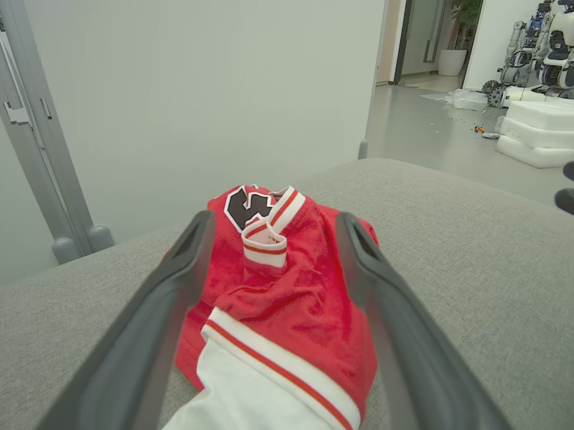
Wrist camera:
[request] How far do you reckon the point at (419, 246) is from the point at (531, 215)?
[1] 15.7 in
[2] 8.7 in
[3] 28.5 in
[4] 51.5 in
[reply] 2
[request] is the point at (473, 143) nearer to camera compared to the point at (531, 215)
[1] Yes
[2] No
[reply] 2
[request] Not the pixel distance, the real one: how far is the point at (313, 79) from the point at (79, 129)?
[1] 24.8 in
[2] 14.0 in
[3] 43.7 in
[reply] 1
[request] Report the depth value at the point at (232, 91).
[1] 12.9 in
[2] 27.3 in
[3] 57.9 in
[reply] 2
